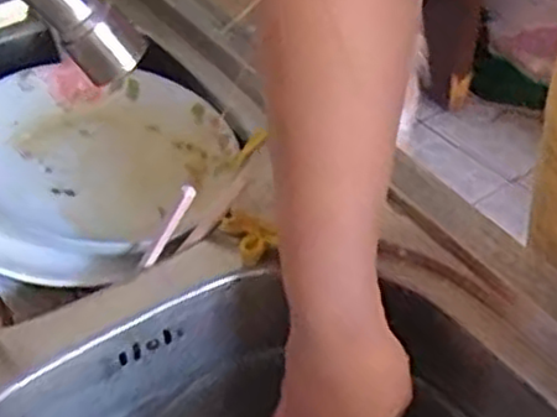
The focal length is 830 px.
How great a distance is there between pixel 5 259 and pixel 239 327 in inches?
5.88

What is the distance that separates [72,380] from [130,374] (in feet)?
0.128

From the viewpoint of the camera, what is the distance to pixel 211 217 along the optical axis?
20.20 inches

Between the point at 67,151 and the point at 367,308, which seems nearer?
the point at 367,308

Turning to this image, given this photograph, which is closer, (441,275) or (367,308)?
(367,308)

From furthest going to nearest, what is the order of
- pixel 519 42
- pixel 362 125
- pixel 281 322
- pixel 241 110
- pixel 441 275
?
1. pixel 519 42
2. pixel 241 110
3. pixel 281 322
4. pixel 441 275
5. pixel 362 125

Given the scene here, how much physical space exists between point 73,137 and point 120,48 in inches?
14.81

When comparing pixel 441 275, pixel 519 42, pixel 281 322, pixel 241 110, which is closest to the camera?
pixel 441 275

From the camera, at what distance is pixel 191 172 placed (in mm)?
614

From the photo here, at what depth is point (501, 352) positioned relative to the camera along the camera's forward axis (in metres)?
0.454

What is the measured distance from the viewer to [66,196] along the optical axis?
1.850 feet

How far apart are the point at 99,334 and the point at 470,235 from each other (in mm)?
216

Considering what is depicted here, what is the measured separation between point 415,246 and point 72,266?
0.209 m

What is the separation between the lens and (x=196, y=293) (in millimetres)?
486

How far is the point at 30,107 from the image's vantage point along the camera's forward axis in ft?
2.003

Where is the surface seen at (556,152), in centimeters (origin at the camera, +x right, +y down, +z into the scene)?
(18.4, -3.8, 56.5)

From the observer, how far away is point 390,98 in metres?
0.409

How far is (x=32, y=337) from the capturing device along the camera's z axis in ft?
1.518

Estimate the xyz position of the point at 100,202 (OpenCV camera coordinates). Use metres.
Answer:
(-0.124, -0.004, 0.573)

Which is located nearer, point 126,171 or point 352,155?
point 352,155

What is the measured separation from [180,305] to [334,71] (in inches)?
6.72

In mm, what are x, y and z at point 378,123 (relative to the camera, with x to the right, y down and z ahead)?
(48, -42, 409)

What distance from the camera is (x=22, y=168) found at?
57.0 cm
